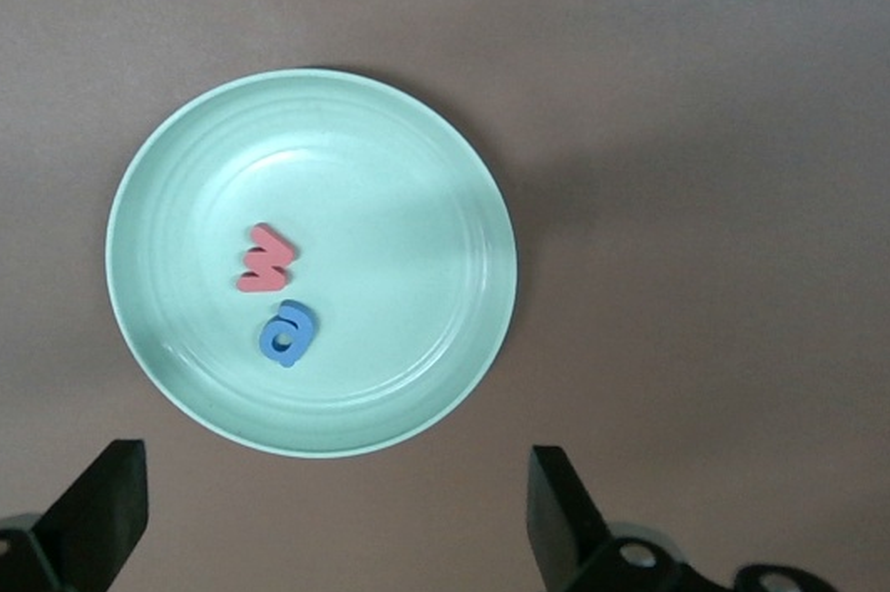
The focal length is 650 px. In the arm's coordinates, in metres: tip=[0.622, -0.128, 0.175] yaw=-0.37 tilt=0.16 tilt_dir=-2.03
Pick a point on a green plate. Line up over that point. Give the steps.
Green plate: at (387, 204)
Where the gripper would land: (364, 271)
Gap right in the picture ≈ 0.012 m
Gap up in the picture ≈ 0.035 m
Picture right, in the arm's axes = (cos(yaw), sin(yaw)) = (cos(-0.37), sin(-0.37)) = (0.932, -0.362)
Picture up, in the arm's axes = (-sin(yaw), cos(yaw)) = (0.362, 0.932)
Move = gap right * picture right + gap up * picture up = 0.012 * (0.932, -0.362) + 0.035 * (0.362, 0.932) = (0.024, 0.028) m
Target = tip + move = (0.622, -0.128) + (0.024, 0.028) = (0.646, -0.100) m
Distance to move = sqrt(0.024^2 + 0.028^2) = 0.037 m
Lined up already (within 0.02 m)? 0.037 >= 0.02, so no
